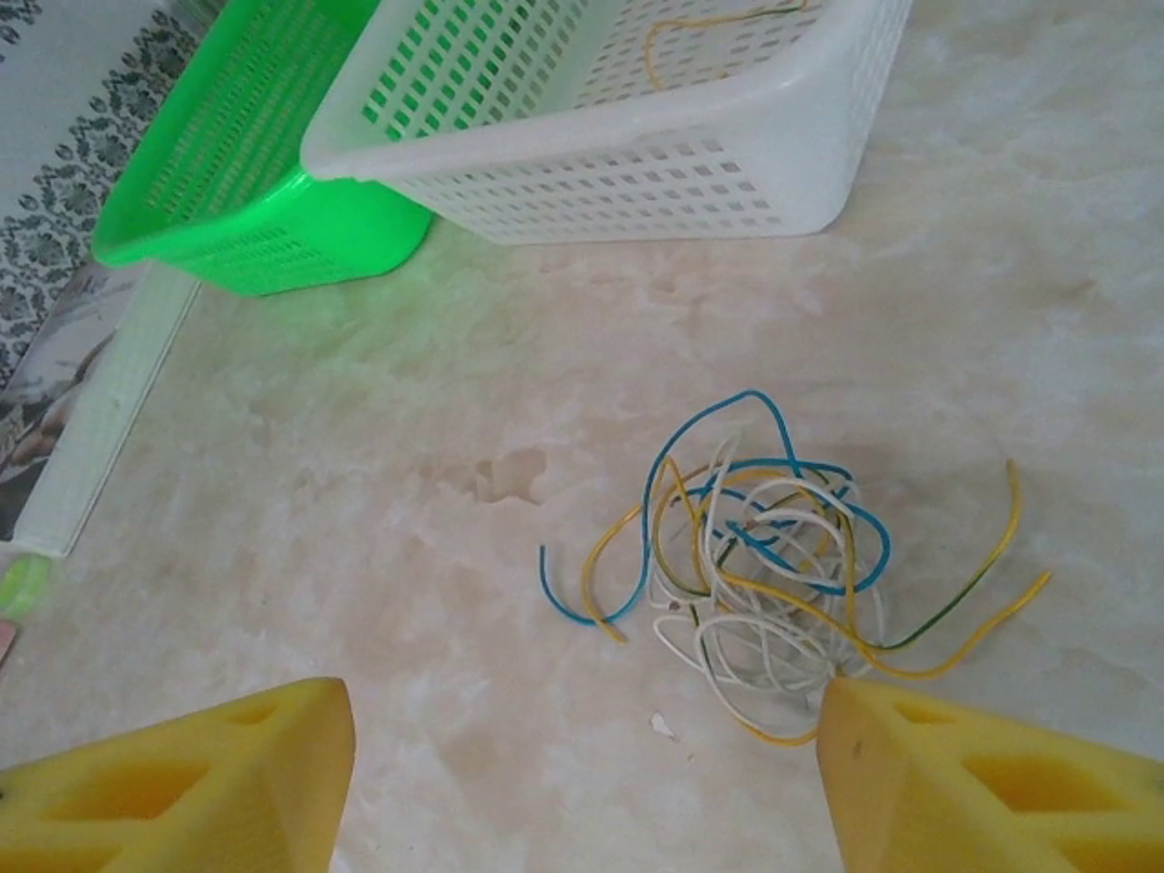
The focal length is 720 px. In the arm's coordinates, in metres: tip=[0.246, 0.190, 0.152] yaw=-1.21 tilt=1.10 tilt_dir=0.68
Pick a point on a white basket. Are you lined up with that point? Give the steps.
White basket: at (511, 91)
Going straight down, the gripper lands at: (849, 805)
Offset right in the picture ~ -0.104 m
Offset up in the picture ~ 0.361 m
Picture right, in the arm's axes = (cos(yaw), sin(yaw)) = (cos(-1.21), sin(-1.21)) = (0.353, -0.936)
Picture up, in the arm's axes = (-sin(yaw), cos(yaw)) = (0.936, 0.353)
Move = offset right * picture right + offset up * picture up = -0.104 * (0.353, -0.936) + 0.361 * (0.936, 0.353) = (0.301, 0.225) m
Goal = tip + move = (0.246, 0.190) + (0.301, 0.225) = (0.547, 0.415) m
Length of the move = sqrt(0.301**2 + 0.225**2) = 0.376 m
Lined up (within 0.02 m)? 0.376 >= 0.02, so no
